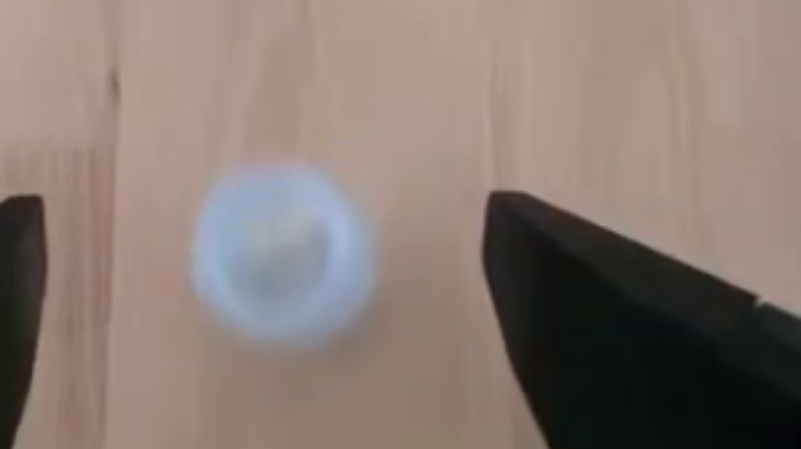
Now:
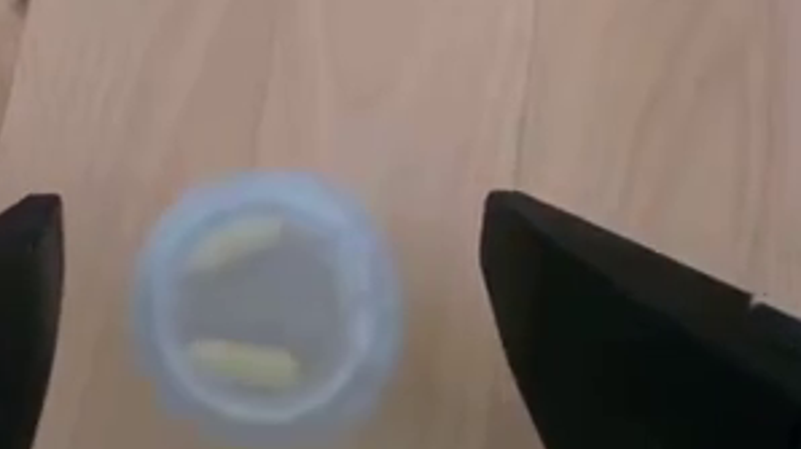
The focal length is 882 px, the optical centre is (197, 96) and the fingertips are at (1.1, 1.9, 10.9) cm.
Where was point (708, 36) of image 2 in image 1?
[631, 22]
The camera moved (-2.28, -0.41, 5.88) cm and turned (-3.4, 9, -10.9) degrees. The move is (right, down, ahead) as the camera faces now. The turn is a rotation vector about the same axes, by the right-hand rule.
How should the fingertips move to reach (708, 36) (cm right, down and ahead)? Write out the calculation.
In image 1: (631, 22)
Lens distortion: small
With the camera's turn undone = (631, 22) rotated by (3.4, -9, 10.9) degrees = (482, 42)
Parallax in x = 482 - 708 = -226 px
Pixels from centre = 482 - 197 = 285 px
Depth = (focal length * move right - pixels from centre * move ahead) / parallax = (882 * (-2.28) - 285 * 5.88) / (-226) = (-2010.96 - 1675.8) / (-226) = -3686.76 / (-226) = 16.3 cm
Right of the camera = (x - centre x) * depth / focal length = (708 - 197) * 16.3 / 882 = 9.4 cm
Down from the camera = (y - centre y) * depth / focal length = (36 - 96) * 16.3 / 882 = -1.1 cm
From the fingertips = (right, down, depth) - fingertips = (9.4, -1.1, 16.3) - (1.1, 1.9, 10.9) = (8.3, -3.0, 5.4) cm
Is that point where the fingertips would close? no
